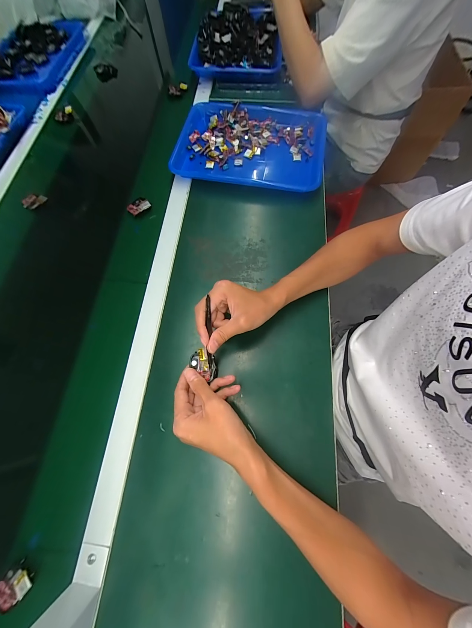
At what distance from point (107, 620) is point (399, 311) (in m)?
0.564

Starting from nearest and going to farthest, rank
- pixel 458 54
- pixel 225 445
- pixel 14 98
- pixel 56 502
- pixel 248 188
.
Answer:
pixel 225 445 < pixel 56 502 < pixel 248 188 < pixel 14 98 < pixel 458 54

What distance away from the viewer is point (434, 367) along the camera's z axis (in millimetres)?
252

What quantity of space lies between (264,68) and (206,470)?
36.99 inches

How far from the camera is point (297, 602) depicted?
0.271 meters

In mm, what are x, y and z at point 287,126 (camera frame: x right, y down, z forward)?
(126, -459, 554)

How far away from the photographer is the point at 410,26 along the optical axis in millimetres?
479

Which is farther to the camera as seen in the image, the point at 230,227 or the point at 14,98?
the point at 14,98

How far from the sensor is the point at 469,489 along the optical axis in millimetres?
207

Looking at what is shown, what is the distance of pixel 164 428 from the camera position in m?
0.347

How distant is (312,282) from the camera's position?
0.367 metres

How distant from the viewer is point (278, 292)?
34.3 cm

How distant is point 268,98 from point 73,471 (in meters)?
0.925

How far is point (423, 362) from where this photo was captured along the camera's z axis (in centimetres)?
27.3

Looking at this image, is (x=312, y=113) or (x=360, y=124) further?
(x=360, y=124)

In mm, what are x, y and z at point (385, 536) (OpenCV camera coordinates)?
(580, 863, 876)

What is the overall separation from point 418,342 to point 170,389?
1.175 ft

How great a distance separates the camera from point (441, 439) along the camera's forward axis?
0.792 ft

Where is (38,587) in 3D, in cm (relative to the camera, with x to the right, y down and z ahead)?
(-24.9, 34.4, 28.4)

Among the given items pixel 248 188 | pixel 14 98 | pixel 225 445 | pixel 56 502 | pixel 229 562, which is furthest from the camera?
pixel 14 98

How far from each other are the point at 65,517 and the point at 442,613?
0.467 m

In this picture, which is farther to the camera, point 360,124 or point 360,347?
point 360,124

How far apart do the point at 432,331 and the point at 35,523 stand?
1.952ft
